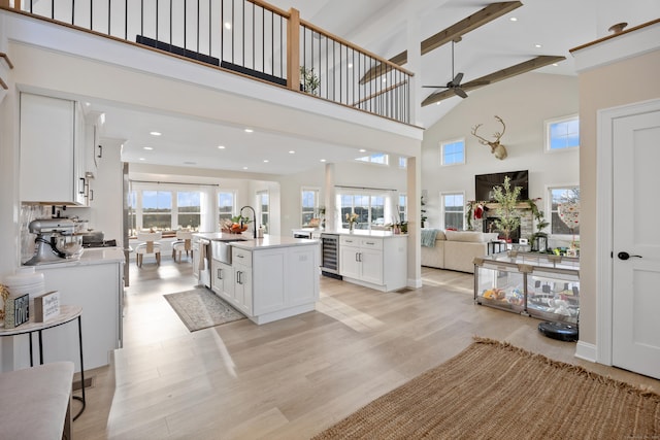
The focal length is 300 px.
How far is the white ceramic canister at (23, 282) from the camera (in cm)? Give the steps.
Endpoints: (1, 281), (44, 281)
Actual size ≈ 25.7 cm
Size in the image = 44 − 1 = 43 px
Distance = focal length × actual size ÷ size in the image = 300 × 25.7 ÷ 43 = 179.3 cm
